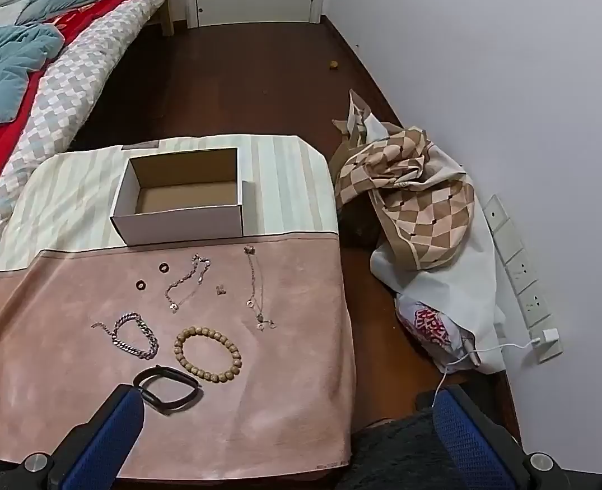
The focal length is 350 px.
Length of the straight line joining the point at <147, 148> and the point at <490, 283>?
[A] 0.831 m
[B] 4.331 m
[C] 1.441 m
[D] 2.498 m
[A]
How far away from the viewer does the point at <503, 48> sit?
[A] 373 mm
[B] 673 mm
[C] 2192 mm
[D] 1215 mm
[B]
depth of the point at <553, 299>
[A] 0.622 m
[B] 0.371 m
[A]
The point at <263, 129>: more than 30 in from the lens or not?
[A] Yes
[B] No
[A]
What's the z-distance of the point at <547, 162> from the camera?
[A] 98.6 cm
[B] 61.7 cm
[B]
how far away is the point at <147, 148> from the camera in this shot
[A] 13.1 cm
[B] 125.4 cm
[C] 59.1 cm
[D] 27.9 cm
[C]
